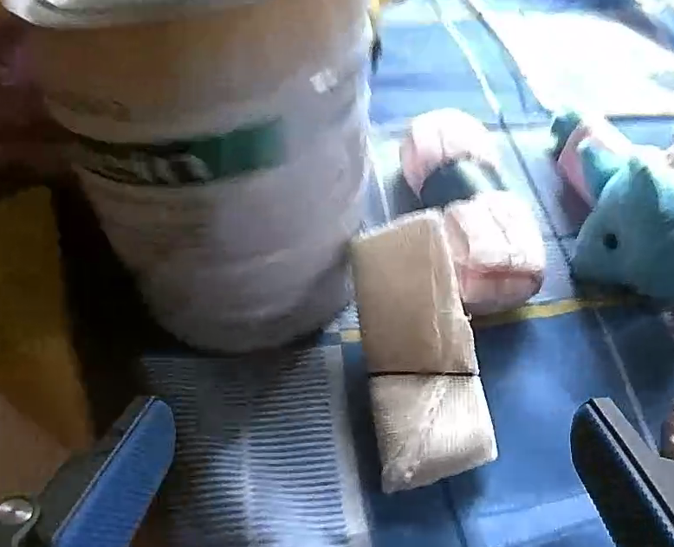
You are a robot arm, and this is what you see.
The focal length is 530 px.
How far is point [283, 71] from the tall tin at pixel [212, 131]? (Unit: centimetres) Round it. Somewhere around 3 cm.
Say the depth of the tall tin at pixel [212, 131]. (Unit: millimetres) Maybe 145 mm.
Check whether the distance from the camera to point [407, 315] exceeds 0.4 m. no
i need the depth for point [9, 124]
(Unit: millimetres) It's roughly 209 mm from the lens.
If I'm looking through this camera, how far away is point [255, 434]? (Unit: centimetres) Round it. 21 cm or so.
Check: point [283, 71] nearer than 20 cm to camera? yes
